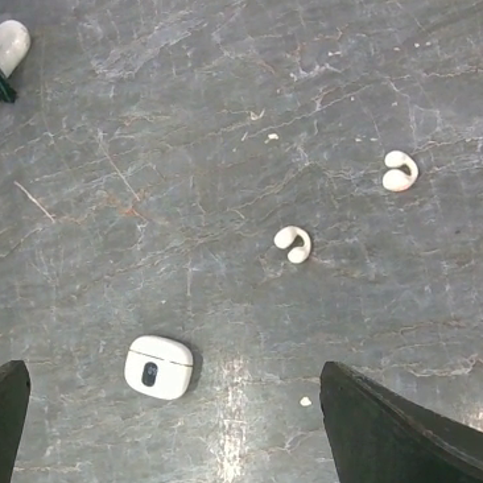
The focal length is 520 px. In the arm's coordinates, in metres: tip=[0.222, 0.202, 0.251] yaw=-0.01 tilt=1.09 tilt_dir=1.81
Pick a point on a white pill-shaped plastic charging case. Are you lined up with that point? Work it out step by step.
White pill-shaped plastic charging case: at (160, 363)
Spot straight below the gripper: (318, 383)
Gap right in the image ≈ -0.112 m
Gap up in the image ≈ 0.016 m
Image right, in the arm's axes = (cos(yaw), sin(yaw)) = (cos(-0.01), sin(-0.01)) = (1.000, -0.010)
Image up, in the arm's axes = (-sin(yaw), cos(yaw)) = (0.010, 1.000)
Move = gap right × image right + gap up × image up = -0.112 × (1.000, -0.010) + 0.016 × (0.010, 1.000) = (-0.112, 0.017) m
New position = tip + move = (0.222, 0.202) + (-0.112, 0.017) = (0.110, 0.219) m
Distance to move = √((-0.112)² + 0.017²) = 0.113 m
Lined up (within 0.02 m)? 0.113 ≥ 0.02, so no
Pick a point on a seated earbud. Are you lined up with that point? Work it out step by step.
Seated earbud: at (397, 181)
Spot straight below the gripper: (318, 383)
Gap right in the image ≈ 0.062 m
Gap up in the image ≈ 0.136 m
Image right, in the arm's axes = (cos(yaw), sin(yaw)) = (cos(-0.01), sin(-0.01)) = (1.000, -0.010)
Image up, in the arm's axes = (-sin(yaw), cos(yaw)) = (0.010, 1.000)
Move = gap right × image right + gap up × image up = 0.062 × (1.000, -0.010) + 0.136 × (0.010, 1.000) = (0.063, 0.135) m
New position = tip + move = (0.222, 0.202) + (0.063, 0.135) = (0.285, 0.337) m
Distance to move = √(0.063² + 0.135²) = 0.149 m
Lined up (within 0.02 m)? 0.149 ≥ 0.02, so no
